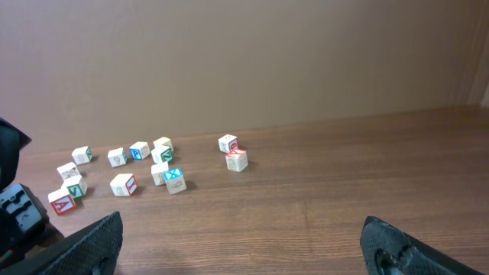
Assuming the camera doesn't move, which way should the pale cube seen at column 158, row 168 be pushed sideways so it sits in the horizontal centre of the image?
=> right
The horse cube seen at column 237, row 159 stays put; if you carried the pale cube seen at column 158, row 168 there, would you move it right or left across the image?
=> right
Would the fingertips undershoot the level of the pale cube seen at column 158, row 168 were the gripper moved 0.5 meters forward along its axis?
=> no
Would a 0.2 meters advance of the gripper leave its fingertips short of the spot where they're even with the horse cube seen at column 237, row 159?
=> yes
